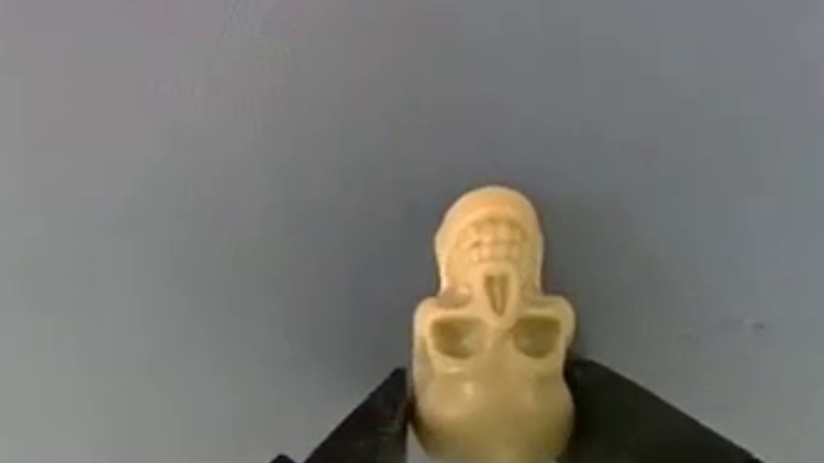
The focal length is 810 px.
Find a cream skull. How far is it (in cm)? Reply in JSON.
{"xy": [494, 329], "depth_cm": 9.5}
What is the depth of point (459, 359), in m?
0.095
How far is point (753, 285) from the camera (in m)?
0.105
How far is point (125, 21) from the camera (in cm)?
9.6
